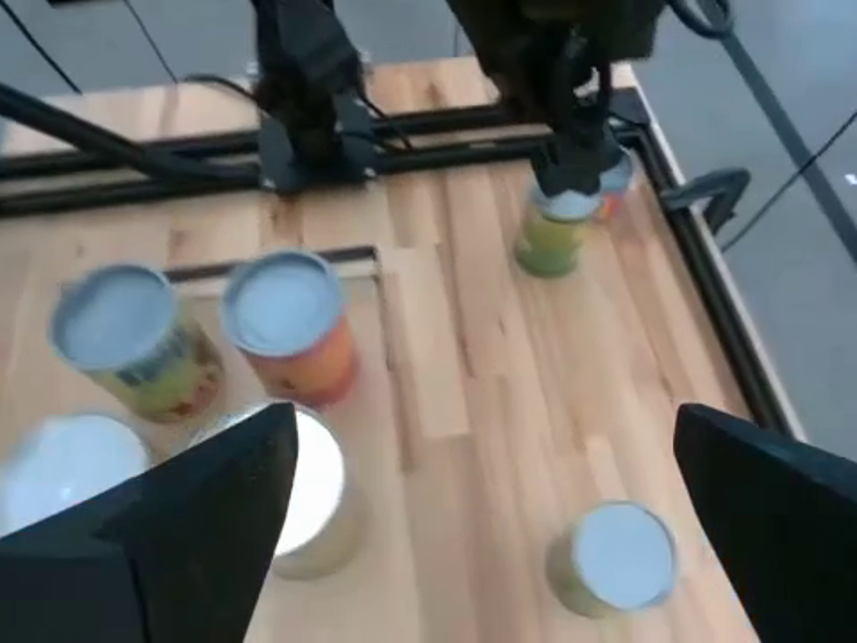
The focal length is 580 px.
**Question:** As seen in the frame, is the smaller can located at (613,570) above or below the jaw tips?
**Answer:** below

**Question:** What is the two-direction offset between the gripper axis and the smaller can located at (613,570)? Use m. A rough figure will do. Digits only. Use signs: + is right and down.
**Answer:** +0.10, +0.22

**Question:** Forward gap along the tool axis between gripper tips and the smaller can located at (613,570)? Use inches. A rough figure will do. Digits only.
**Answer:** 8

